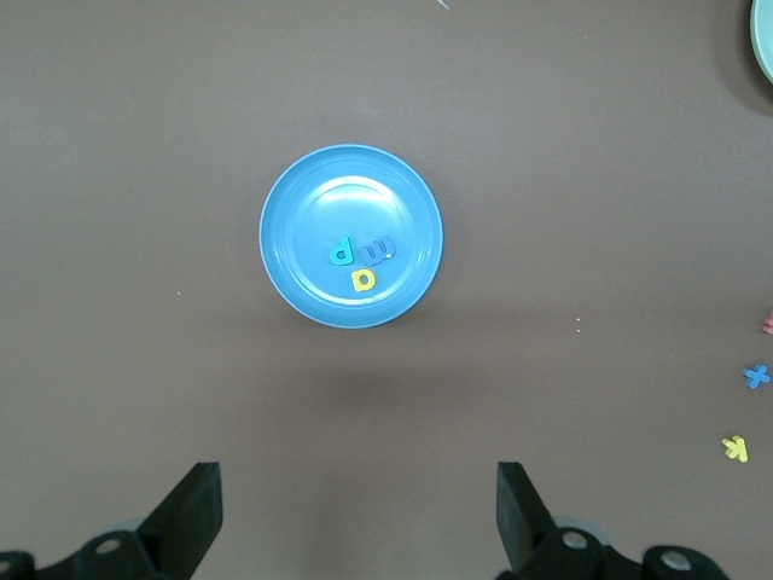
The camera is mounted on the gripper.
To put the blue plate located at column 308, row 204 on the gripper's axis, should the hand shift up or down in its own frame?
For pointing at the blue plate located at column 308, row 204, the required vertical shift in gripper coordinates is up.
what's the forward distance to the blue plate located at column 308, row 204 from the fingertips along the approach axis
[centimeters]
The along-axis distance from the fingertips to the blue plate located at column 308, row 204 works out to 36.0 cm.
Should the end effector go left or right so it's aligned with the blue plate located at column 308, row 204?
To reach the blue plate located at column 308, row 204, the hand has to go left.
